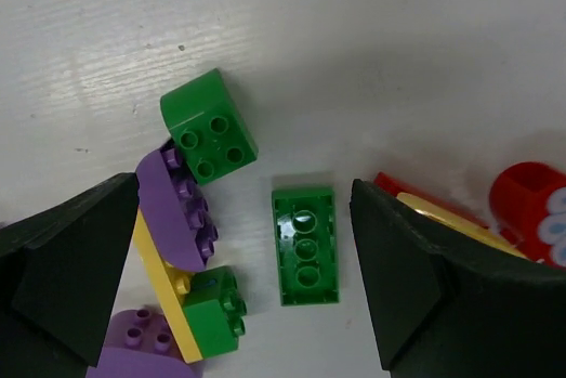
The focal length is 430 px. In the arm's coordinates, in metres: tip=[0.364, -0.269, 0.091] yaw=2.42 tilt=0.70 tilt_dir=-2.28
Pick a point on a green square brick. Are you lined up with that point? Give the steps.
Green square brick: at (208, 126)
Where the gripper would land if it went straight down: (247, 153)
Gap right in the image ≈ -0.018 m
Gap up in the image ≈ 0.013 m
Image right, in the arm's axes = (cos(yaw), sin(yaw)) = (cos(2.42), sin(2.42)) = (-0.751, 0.661)
Image up, in the arm's axes = (-sin(yaw), cos(yaw)) = (-0.661, -0.751)
Move = gap right × image right + gap up × image up = -0.018 × (-0.751, 0.661) + 0.013 × (-0.661, -0.751) = (0.005, -0.022) m
Goal = tip + move = (0.364, -0.269) + (0.005, -0.022) = (0.369, -0.291) m
Distance to move = √(0.005² + (-0.022)²) = 0.023 m
Lined up (within 0.02 m)? 0.023 ≥ 0.02, so no
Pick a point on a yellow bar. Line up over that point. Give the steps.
Yellow bar: at (160, 266)
Where the gripper would land if it went straight down: (247, 153)
Gap right in the image ≈ -0.042 m
Gap up in the image ≈ -0.055 m
Image right, in the arm's axes = (cos(yaw), sin(yaw)) = (cos(2.42), sin(2.42)) = (-0.751, 0.661)
Image up, in the arm's axes = (-sin(yaw), cos(yaw)) = (-0.661, -0.751)
Move = gap right × image right + gap up × image up = -0.042 × (-0.751, 0.661) + (-0.055) × (-0.661, -0.751) = (0.068, 0.014) m
Goal = tip + move = (0.364, -0.269) + (0.068, 0.014) = (0.432, -0.255) m
Distance to move = √(0.068² + 0.014²) = 0.069 m
Lined up before moving (within 0.02 m)? 0.069 ≥ 0.02, so no
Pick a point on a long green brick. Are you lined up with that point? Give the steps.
Long green brick: at (304, 243)
Where the gripper would land if it went straight down: (247, 153)
Gap right in the image ≈ 0.030 m
Gap up in the image ≈ -0.051 m
Image right, in the arm's axes = (cos(yaw), sin(yaw)) = (cos(2.42), sin(2.42)) = (-0.751, 0.661)
Image up, in the arm's axes = (-sin(yaw), cos(yaw)) = (-0.661, -0.751)
Move = gap right × image right + gap up × image up = 0.030 × (-0.751, 0.661) + (-0.051) × (-0.661, -0.751) = (0.011, 0.058) m
Goal = tip + move = (0.364, -0.269) + (0.011, 0.058) = (0.375, -0.211) m
Distance to move = √(0.011² + 0.058²) = 0.059 m
Lined up (within 0.02 m)? 0.059 ≥ 0.02, so no
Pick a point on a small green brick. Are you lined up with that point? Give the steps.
Small green brick: at (215, 309)
Where the gripper would land if it went straight down: (247, 153)
Gap right in the image ≈ -0.015 m
Gap up in the image ≈ -0.078 m
Image right, in the arm's axes = (cos(yaw), sin(yaw)) = (cos(2.42), sin(2.42)) = (-0.751, 0.661)
Image up, in the arm's axes = (-sin(yaw), cos(yaw)) = (-0.661, -0.751)
Move = gap right × image right + gap up × image up = -0.015 × (-0.751, 0.661) + (-0.078) × (-0.661, -0.751) = (0.063, 0.049) m
Goal = tip + move = (0.364, -0.269) + (0.063, 0.049) = (0.427, -0.220) m
Distance to move = √(0.063² + 0.049²) = 0.080 m
Lined up (within 0.02 m)? 0.080 ≥ 0.02, so no
